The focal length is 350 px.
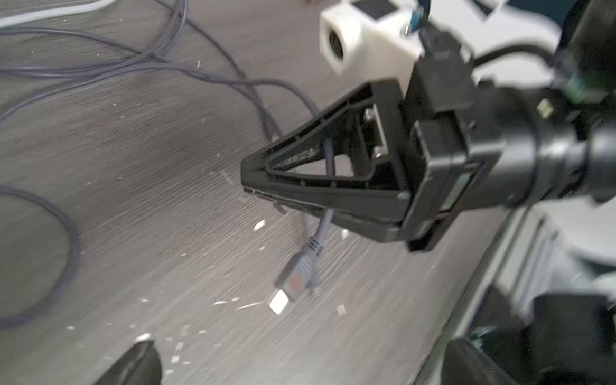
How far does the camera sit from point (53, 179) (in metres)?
0.279

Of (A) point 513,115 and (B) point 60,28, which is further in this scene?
(B) point 60,28

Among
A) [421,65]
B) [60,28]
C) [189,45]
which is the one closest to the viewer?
[421,65]

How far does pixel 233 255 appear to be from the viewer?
0.335 metres

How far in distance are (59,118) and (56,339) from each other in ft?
0.559

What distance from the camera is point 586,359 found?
1.004 ft

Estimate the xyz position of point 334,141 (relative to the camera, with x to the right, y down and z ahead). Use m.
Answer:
(0.014, -0.026, 0.183)

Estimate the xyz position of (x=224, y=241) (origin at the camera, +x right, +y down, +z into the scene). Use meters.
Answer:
(-0.079, 0.042, 0.335)

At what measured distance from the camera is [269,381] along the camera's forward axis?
0.310 meters

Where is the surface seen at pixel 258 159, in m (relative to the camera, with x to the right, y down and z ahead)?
(-0.025, -0.016, 0.175)

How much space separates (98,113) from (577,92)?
0.353 metres

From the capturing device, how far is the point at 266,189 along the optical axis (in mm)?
166

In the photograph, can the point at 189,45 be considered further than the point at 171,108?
Yes

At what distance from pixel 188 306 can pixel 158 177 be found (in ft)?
0.368

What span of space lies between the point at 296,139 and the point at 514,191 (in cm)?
10.4

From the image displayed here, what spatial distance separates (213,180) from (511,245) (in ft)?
1.487

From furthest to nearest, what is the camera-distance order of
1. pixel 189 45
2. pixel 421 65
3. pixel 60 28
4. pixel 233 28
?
pixel 233 28, pixel 189 45, pixel 60 28, pixel 421 65

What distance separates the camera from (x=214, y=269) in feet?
1.051

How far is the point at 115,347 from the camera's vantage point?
263 millimetres

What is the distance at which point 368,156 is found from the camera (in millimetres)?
165

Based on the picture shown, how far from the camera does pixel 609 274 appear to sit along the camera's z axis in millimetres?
623

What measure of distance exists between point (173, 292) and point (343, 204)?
202 mm

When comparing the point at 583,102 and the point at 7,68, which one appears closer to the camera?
the point at 583,102
